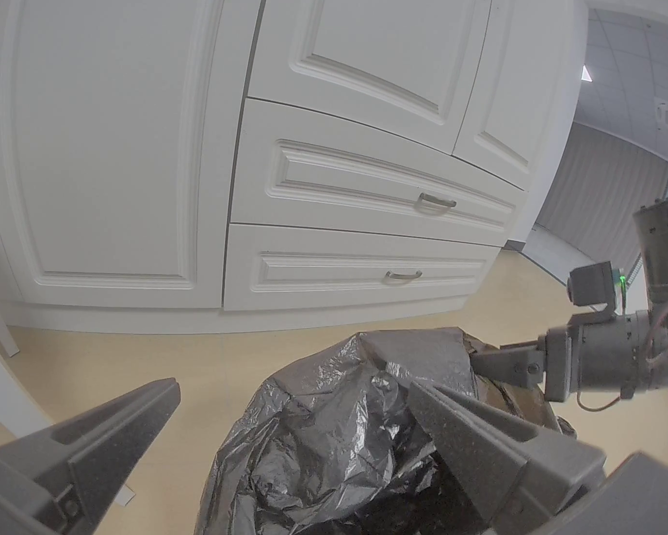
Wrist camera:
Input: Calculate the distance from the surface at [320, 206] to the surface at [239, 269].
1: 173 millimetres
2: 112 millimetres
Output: 1
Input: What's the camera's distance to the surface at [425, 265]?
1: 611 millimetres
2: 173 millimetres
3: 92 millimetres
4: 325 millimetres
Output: 1
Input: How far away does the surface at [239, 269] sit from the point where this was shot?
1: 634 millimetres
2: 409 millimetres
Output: 2
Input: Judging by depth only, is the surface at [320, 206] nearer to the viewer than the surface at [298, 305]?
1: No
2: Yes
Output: 2
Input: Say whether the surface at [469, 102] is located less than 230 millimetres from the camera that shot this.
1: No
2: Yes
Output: 1
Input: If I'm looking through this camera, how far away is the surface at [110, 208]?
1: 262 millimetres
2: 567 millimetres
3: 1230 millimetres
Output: 1
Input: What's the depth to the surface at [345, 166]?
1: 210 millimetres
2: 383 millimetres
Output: 2
